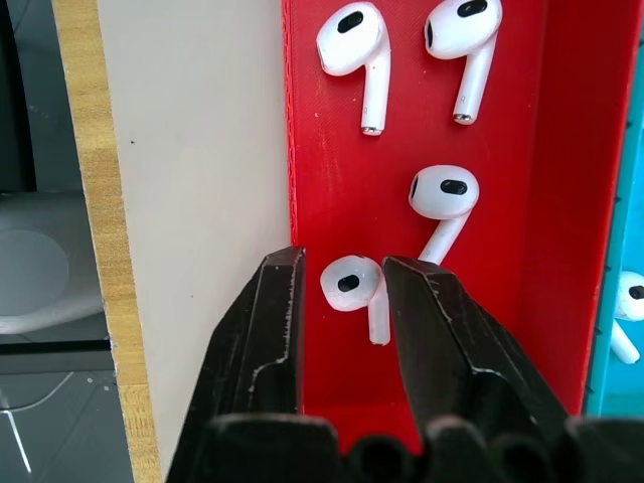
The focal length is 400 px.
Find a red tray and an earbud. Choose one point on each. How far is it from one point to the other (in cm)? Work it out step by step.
Red tray: at (541, 146), depth ~ 11.0 cm
Earbud: at (461, 27), depth ~ 9.7 cm
Offset across the image ~ 3.7 cm
Depth offset = 11.0 - 9.7 = 1.3 cm
Distance = sqrt(offset across the image**2 + depth offset**2) = sqrt(3.7**2 + 1.3**2) = 3.9 cm
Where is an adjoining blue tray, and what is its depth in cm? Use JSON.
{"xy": [616, 382], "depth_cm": 13.1}
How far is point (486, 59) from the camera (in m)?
0.10
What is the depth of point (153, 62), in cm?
10.8
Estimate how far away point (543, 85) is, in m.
0.11
